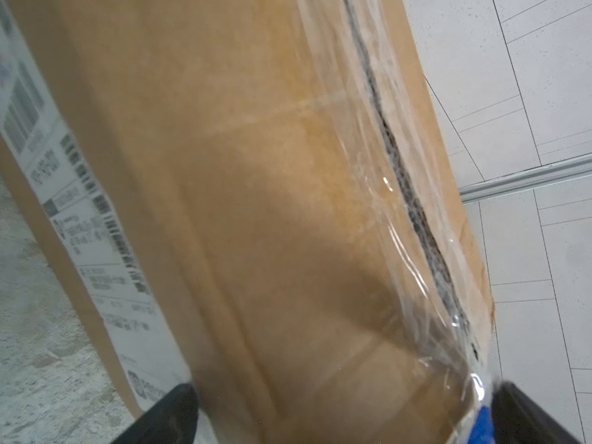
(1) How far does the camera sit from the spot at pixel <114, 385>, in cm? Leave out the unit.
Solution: 18.1
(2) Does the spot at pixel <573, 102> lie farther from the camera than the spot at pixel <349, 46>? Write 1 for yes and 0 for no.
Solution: 1
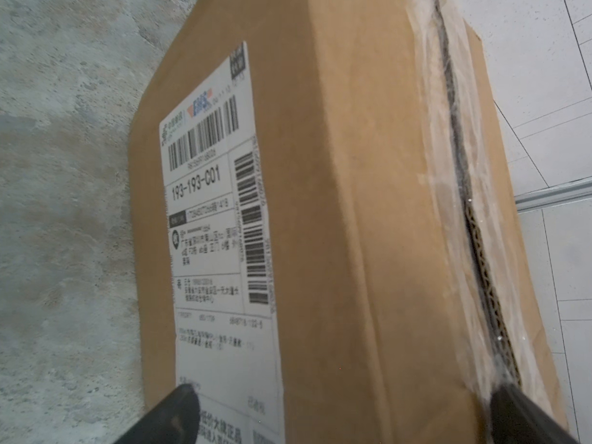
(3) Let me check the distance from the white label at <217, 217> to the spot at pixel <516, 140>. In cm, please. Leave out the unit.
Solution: 64.2
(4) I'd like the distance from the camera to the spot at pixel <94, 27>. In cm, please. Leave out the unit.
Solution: 20.1
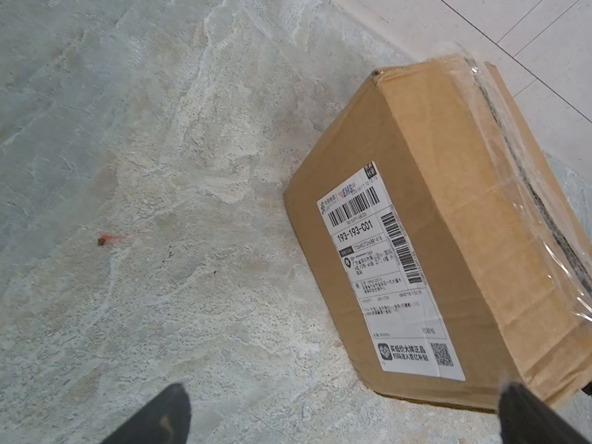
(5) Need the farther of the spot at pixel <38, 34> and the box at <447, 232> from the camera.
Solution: spot at pixel <38, 34>
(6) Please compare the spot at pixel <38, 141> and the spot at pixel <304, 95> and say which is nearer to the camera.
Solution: spot at pixel <38, 141>
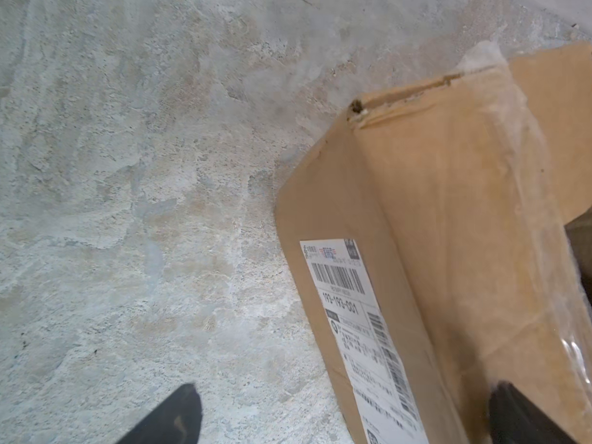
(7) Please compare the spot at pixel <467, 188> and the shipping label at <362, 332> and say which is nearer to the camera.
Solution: spot at pixel <467, 188>
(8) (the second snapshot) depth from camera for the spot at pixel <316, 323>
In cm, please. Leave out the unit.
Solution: 8.6
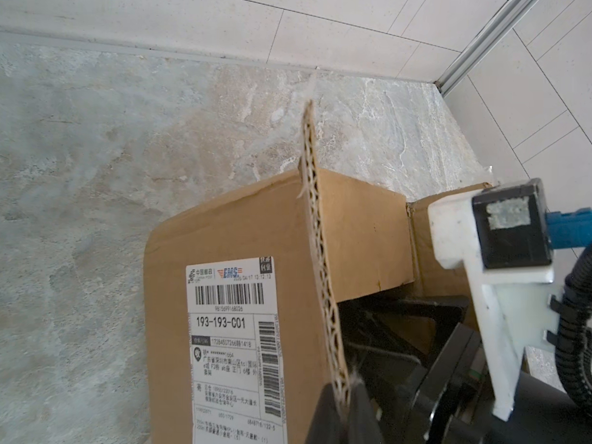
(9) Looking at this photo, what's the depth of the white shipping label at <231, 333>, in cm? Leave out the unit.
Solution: 15.7
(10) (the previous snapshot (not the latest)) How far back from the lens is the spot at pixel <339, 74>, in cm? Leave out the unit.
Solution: 26.9
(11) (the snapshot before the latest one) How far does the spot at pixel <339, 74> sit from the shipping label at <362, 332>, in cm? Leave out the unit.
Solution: 20.9
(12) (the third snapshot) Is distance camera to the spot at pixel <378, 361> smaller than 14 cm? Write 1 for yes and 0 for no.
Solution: 0
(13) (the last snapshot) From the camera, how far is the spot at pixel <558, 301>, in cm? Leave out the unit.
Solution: 12.3
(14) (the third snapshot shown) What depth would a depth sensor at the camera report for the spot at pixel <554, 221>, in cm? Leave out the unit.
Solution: 16.6
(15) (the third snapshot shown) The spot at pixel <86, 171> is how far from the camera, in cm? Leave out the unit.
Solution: 25.4
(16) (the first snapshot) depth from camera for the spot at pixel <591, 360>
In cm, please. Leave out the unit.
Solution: 52.7
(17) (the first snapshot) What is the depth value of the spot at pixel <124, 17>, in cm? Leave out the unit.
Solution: 6.4
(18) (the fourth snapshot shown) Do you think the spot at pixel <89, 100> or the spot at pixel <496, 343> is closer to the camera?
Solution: spot at pixel <496, 343>
